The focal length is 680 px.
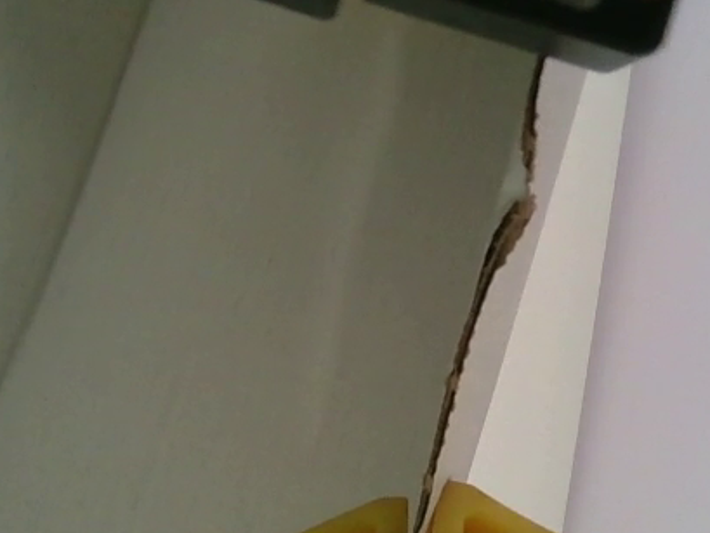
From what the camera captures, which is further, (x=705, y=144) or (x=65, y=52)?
(x=705, y=144)

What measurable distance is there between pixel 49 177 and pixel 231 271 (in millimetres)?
42

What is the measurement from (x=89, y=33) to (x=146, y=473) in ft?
0.302

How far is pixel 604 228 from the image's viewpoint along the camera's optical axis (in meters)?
0.457

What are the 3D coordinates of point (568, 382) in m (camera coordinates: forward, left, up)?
(0.431, -0.139, -0.076)

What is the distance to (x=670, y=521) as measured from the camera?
447 millimetres

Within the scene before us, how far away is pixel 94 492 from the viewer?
5.77 inches

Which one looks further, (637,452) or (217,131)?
(637,452)

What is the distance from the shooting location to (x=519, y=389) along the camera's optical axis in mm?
365

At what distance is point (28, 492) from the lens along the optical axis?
146 mm

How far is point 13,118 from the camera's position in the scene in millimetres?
134

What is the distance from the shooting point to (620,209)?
0.482 m

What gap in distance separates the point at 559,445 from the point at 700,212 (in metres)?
0.185

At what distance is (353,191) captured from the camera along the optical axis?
0.141m

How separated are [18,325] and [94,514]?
4.3 centimetres

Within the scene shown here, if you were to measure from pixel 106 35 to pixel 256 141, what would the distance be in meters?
0.038

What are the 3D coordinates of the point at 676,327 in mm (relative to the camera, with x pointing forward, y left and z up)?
(454, -222, -42)

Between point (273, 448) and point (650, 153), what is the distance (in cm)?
41.7

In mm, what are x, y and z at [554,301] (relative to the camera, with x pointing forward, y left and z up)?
(389, -117, -20)

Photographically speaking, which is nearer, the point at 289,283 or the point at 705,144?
the point at 289,283

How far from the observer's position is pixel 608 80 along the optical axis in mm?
422
